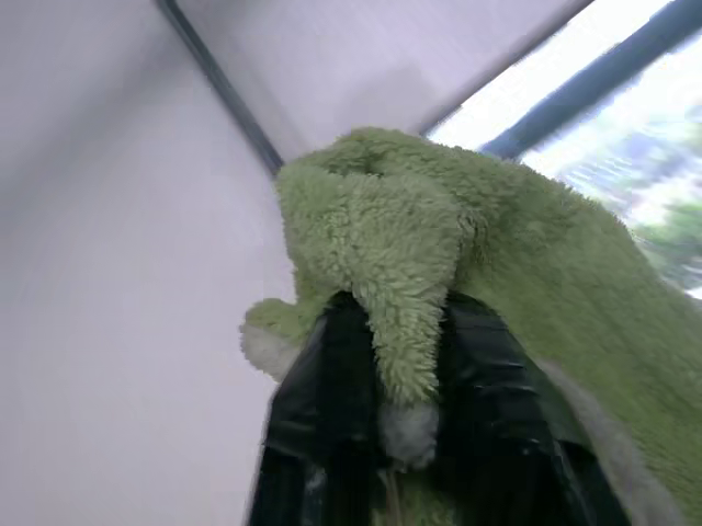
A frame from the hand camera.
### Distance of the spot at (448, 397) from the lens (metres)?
~0.066 metres

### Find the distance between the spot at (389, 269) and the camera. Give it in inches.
~3.0 inches

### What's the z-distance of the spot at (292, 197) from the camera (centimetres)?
~9.4 centimetres

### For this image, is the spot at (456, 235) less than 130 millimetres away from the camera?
yes

